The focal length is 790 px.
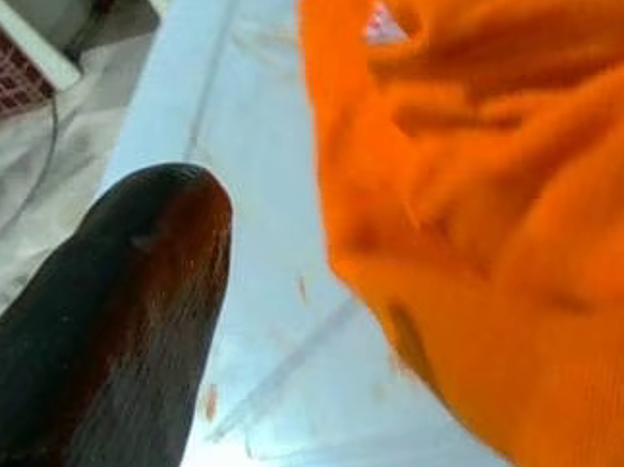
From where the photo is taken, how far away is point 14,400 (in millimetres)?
66

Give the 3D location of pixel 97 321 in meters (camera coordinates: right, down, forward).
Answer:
(-0.018, 0.007, 0.073)

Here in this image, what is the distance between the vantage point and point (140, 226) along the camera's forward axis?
8.6 cm

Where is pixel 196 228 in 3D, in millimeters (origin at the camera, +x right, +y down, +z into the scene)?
(-13, -1, 92)

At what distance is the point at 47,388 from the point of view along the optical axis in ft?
0.22

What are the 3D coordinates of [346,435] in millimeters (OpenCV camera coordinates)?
(6, 35, 139)

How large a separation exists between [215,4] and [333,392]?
162mm

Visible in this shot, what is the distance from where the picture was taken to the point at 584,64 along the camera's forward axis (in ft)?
0.33

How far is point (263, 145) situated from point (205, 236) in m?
0.11

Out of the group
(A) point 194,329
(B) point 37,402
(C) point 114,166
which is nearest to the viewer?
(B) point 37,402

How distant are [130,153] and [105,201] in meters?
0.14

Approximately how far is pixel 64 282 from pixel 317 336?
83 millimetres

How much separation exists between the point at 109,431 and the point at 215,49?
0.19m

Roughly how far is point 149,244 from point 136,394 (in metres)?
0.01

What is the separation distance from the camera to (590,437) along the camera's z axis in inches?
2.93

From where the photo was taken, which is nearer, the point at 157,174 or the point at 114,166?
the point at 157,174

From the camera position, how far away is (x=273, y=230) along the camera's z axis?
18.0 centimetres

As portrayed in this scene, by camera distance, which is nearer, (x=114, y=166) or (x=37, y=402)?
(x=37, y=402)

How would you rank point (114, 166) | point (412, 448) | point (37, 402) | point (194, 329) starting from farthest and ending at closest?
1. point (114, 166)
2. point (412, 448)
3. point (194, 329)
4. point (37, 402)

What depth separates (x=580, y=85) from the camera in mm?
97

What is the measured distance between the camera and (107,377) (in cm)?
7.1

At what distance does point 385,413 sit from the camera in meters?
0.14
